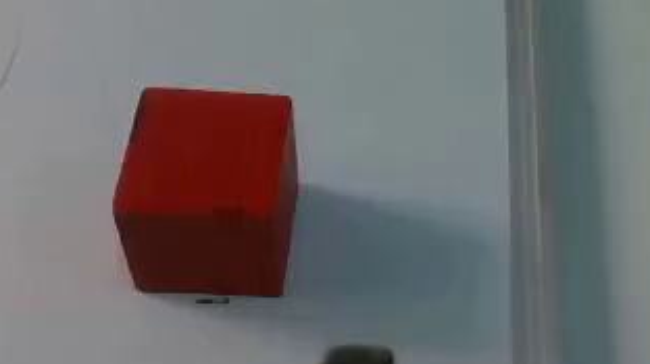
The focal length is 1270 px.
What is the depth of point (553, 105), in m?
0.497
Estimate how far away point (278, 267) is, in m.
0.419
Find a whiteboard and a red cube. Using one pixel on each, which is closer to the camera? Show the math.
Whiteboard: pixel (513, 86), depth ≈ 49.8 cm
Red cube: pixel (207, 188), depth ≈ 39.7 cm
Comparison: 39.7 < 49.8
Closer to the camera: red cube
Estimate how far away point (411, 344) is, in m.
0.421
